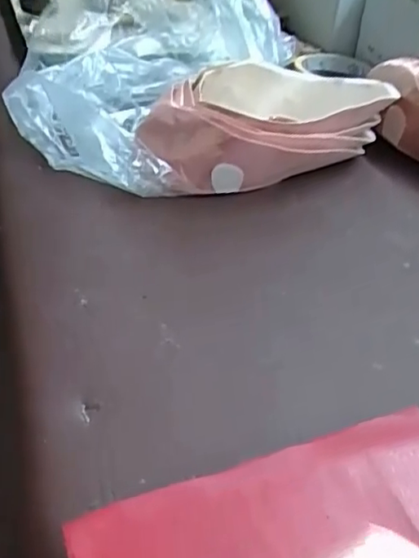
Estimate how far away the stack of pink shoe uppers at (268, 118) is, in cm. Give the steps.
Opposite edges: (158, 159), (387, 83)
Physical size ≈ 19.6 cm
Size in the image = sqrt((387 - 158)^2 + (159 - 83)^2) = 241 px
Focal length ≈ 580 px
Depth = focal length * physical size / size in the image = 580 * 19.6 / 241 = 47.2 cm
